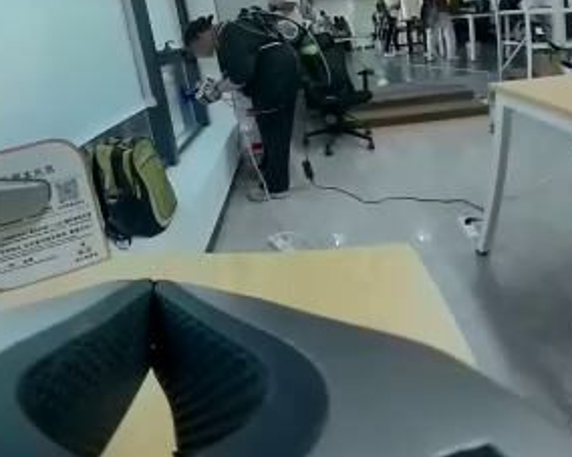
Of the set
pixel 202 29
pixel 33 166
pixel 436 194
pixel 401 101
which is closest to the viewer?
pixel 33 166

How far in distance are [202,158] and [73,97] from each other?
960 mm

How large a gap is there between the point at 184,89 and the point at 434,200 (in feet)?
6.34

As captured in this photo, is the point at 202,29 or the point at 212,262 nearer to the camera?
the point at 212,262

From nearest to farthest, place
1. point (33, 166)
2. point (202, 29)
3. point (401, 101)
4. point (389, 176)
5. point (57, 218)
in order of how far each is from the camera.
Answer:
point (33, 166) → point (57, 218) → point (202, 29) → point (389, 176) → point (401, 101)

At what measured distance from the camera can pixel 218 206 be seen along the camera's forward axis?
5.775 feet

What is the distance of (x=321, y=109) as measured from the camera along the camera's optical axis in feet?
8.86

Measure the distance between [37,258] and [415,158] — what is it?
2.60m

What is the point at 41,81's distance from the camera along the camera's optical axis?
70.4 cm

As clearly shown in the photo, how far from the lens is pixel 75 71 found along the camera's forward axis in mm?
876

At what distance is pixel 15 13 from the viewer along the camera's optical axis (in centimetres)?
52.4

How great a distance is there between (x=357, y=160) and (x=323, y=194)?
1.938 ft

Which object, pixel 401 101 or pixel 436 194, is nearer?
pixel 436 194

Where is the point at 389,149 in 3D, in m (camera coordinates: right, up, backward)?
(0.884, 0.606, -2.615)

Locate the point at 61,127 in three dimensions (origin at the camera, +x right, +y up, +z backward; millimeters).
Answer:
(-790, 332, -841)

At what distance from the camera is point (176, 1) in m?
1.84

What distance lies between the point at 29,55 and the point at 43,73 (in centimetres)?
8.7

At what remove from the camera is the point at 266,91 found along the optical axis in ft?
5.56

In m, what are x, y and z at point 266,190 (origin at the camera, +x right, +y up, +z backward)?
(-0.120, 0.249, -2.070)

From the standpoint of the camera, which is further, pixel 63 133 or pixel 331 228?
pixel 331 228

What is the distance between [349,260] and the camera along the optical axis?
47.0 cm

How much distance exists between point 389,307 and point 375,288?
1.26 inches

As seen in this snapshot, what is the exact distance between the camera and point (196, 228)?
4.453 ft
